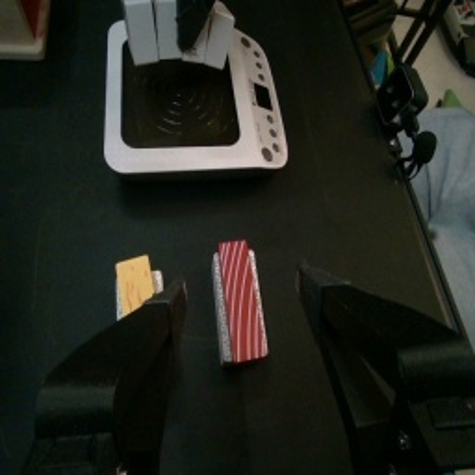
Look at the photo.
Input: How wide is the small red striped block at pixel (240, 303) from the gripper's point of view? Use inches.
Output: 1.4in.
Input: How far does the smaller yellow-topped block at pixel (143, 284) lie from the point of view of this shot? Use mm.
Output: 212mm.
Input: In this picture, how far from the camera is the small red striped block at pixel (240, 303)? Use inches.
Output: 9.0in.
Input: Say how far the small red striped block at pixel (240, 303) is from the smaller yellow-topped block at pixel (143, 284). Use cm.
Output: 7.3cm.
